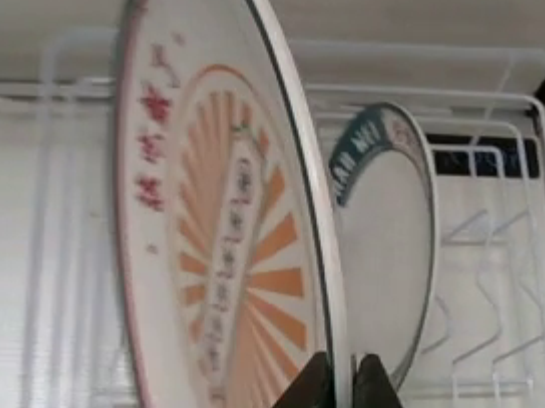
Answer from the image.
Work out how far the spot at pixel x=13, y=113 is from the camera's viewpoint. [meters] Answer in a sentence.
The distance between the lens and the spot at pixel x=13, y=113 is 0.577 m.
Which would the camera see as farther away: the spot at pixel x=165, y=407 or the spot at pixel x=541, y=247? Answer in a sentence.
Looking at the spot at pixel x=165, y=407 and the spot at pixel x=541, y=247, the one further back is the spot at pixel x=541, y=247.
If I'm looking through this camera, how far away is the spot at pixel x=173, y=211? [meters] Answer in a sentence.
The picture puts the spot at pixel x=173, y=211 at a depth of 0.251 m.
How far is the spot at pixel x=467, y=219 from me, looking through this camera? [meters] Answer in a sentence.
The distance from the camera to the spot at pixel x=467, y=219 is 0.556 m.
Determine the distance from the spot at pixel x=165, y=407 to the spot at pixel x=173, y=211. [meters] Answer in a sentence.
The actual distance between the spot at pixel x=165, y=407 and the spot at pixel x=173, y=211 is close to 0.064 m.
Next, the distance between the spot at pixel x=13, y=113 and the spot at pixel x=297, y=361. [meters] Answer in a sentence.
Measured point to point, the spot at pixel x=13, y=113 and the spot at pixel x=297, y=361 are 0.449 m apart.
Which would the camera see as farther away: the spot at pixel x=297, y=361 or the spot at pixel x=101, y=83? Answer in a sentence.
In this photo, of the spot at pixel x=297, y=361 and the spot at pixel x=101, y=83, the more distant one is the spot at pixel x=101, y=83.
